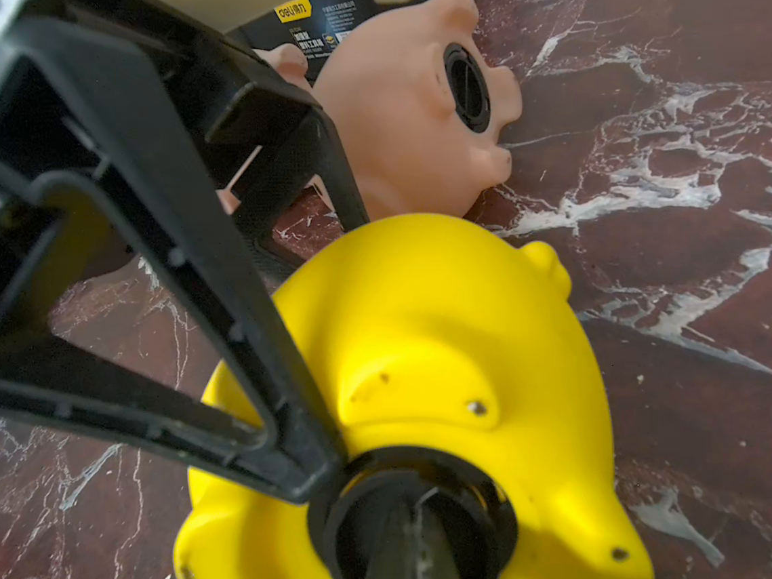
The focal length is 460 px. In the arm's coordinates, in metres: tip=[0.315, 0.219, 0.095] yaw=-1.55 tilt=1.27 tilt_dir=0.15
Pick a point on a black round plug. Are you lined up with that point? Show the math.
Black round plug: at (353, 514)
Going straight down, the gripper lands at: (410, 529)
Offset right in the picture: about -0.008 m
Offset up in the picture: about 0.000 m
Picture right, in the arm's axes = (cos(yaw), sin(yaw)) = (cos(-1.55), sin(-1.55)) = (0.021, -1.000)
Picture up, in the arm's axes = (-sin(yaw), cos(yaw)) = (1.000, 0.021)
Move = offset right * picture right + offset up * picture up = -0.008 * (0.021, -1.000) + 0.000 * (1.000, 0.021) = (0.000, 0.008) m
New position = tip + move = (0.315, 0.219) + (0.000, 0.008) = (0.315, 0.227) m
Distance to move = sqrt(0.000^2 + 0.008^2) = 0.008 m
Lined up (within 0.02 m)? 0.008 < 0.02, so yes
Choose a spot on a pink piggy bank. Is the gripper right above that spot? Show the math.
Pink piggy bank: at (401, 121)
Going straight down, the gripper lands at: (410, 529)
Offset right in the picture: about -0.004 m
Offset up in the picture: about 0.157 m
Picture right, in the arm's axes = (cos(yaw), sin(yaw)) = (cos(-1.55), sin(-1.55)) = (0.021, -1.000)
Picture up, in the arm's axes = (-sin(yaw), cos(yaw)) = (1.000, 0.021)
Move = offset right * picture right + offset up * picture up = -0.004 * (0.021, -1.000) + 0.157 * (1.000, 0.021) = (0.157, 0.007) m
New position = tip + move = (0.315, 0.219) + (0.157, 0.007) = (0.472, 0.226) m
Distance to move = sqrt(0.157^2 + 0.007^2) = 0.157 m
Lined up (within 0.02 m)? 0.157 >= 0.02, so no
